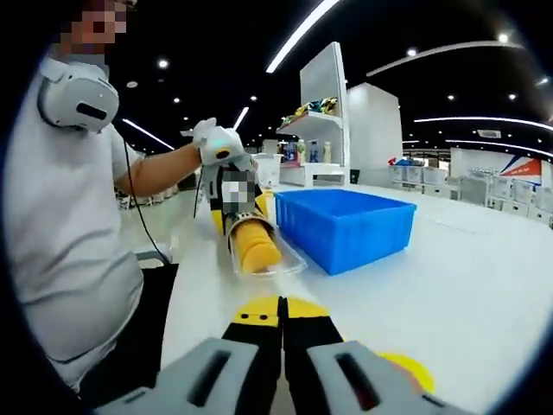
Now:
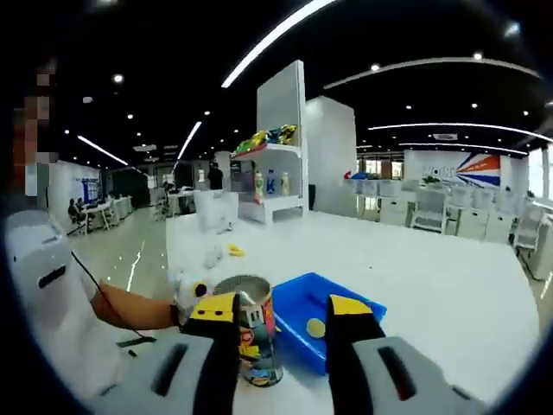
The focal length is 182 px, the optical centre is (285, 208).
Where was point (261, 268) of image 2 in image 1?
hidden
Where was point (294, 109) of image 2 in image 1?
[334, 84]
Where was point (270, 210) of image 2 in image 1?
[310, 173]
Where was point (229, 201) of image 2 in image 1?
[270, 161]
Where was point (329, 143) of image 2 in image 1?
[374, 129]
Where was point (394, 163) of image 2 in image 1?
[441, 163]
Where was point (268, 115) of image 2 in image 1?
[311, 92]
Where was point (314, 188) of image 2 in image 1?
[358, 173]
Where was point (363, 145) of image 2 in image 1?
[410, 140]
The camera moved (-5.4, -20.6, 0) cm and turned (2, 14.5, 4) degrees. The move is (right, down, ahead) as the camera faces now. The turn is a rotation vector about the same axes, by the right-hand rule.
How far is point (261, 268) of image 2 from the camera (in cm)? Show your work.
In image 1: hidden, so can't triangulate
Depth ~ 62.9 cm
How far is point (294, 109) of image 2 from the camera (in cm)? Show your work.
In image 1: (334, 84)
Lens distortion: too large to triangulate
Depth ~ 131.8 cm
